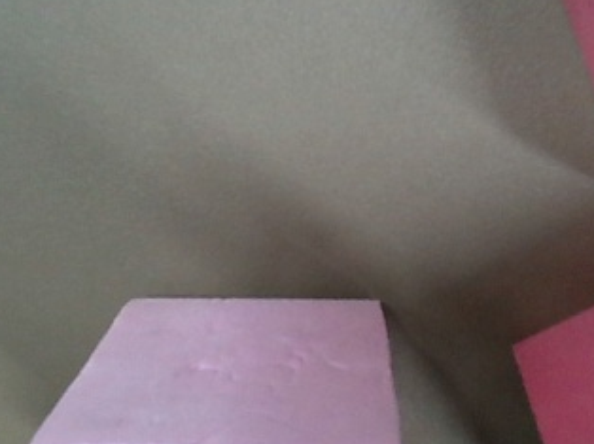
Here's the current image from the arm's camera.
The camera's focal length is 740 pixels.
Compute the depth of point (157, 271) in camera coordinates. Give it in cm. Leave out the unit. 18.1
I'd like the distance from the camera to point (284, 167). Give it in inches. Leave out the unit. 6.7
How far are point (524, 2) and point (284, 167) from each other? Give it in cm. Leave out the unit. 6.3
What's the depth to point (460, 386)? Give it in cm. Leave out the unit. 18.0
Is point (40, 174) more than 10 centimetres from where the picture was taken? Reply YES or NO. YES
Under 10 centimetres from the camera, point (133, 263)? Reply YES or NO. NO
